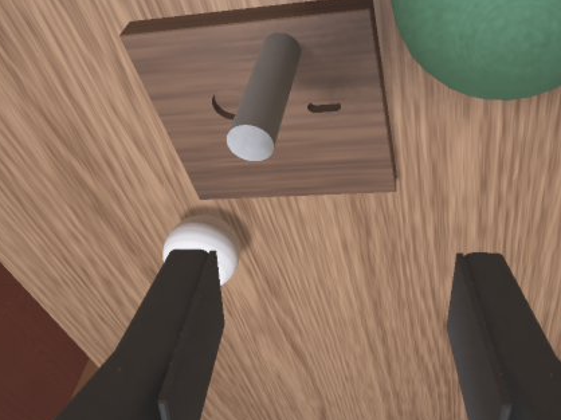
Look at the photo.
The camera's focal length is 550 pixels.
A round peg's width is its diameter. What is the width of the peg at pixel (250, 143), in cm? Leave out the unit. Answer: 1.5
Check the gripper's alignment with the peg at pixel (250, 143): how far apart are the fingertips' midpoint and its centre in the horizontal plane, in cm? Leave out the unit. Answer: 3.3
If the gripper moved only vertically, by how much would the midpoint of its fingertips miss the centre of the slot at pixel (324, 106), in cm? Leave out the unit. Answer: 3.6
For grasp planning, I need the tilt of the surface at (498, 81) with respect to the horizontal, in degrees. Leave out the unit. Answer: 23
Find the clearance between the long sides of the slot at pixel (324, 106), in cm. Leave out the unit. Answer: 0.5
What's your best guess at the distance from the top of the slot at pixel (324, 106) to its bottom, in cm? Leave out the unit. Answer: 0.5
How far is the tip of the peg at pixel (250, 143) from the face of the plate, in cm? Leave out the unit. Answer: 5.4
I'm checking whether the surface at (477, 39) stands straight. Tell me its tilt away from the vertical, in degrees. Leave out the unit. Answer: 68
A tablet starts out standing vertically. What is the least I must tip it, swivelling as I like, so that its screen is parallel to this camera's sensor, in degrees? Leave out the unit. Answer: 40
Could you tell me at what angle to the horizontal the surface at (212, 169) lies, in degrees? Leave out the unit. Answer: 0
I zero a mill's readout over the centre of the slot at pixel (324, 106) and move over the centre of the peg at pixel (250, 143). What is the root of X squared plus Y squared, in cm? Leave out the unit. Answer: 3.0
